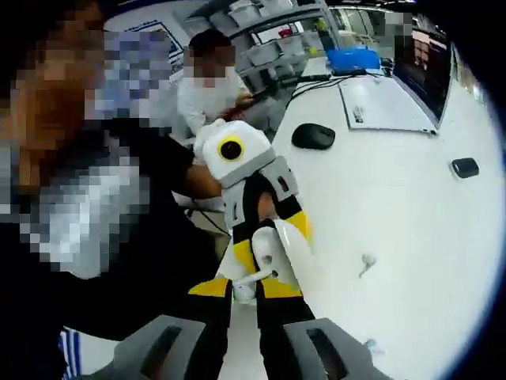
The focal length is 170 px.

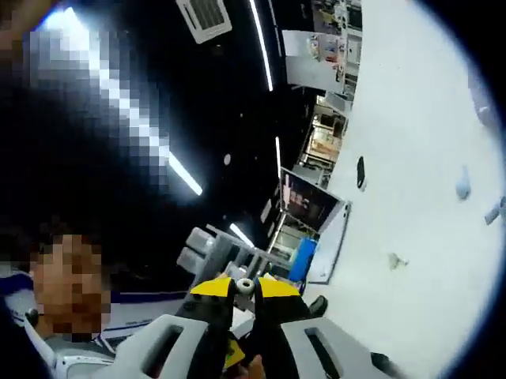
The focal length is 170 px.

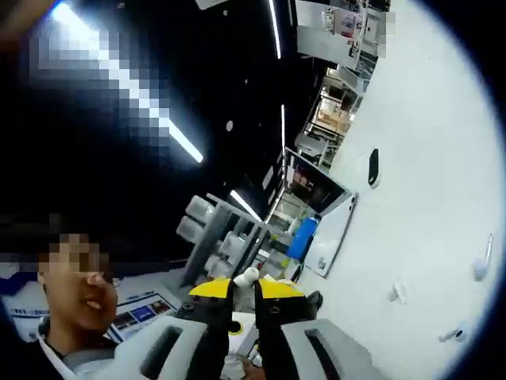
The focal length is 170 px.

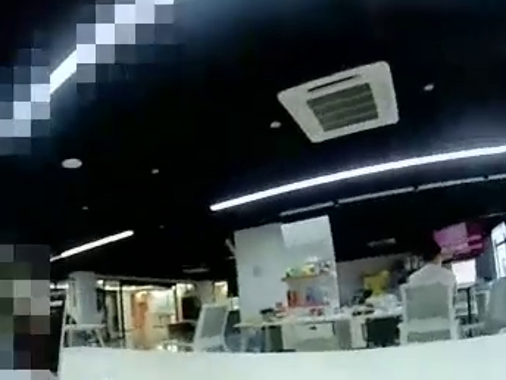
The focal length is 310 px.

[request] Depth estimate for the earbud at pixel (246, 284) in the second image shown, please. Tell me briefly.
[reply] About 11.1 cm from the camera.
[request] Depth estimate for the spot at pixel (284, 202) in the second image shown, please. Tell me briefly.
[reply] It's 73.9 cm away.
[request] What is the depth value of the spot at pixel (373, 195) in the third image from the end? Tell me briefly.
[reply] 27.1 cm, roughly.
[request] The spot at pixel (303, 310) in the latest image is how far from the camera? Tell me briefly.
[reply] Somewhere near 370.7 cm.
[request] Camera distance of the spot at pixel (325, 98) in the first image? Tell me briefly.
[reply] Roughly 40.6 cm.
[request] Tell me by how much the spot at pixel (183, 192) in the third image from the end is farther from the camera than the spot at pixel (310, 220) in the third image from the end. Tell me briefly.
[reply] Just about 198.5 cm.
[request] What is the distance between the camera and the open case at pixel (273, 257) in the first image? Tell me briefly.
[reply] Roughly 12.1 cm from the viewpoint.
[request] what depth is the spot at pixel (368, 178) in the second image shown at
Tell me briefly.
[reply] Roughly 32.4 cm from the viewpoint.
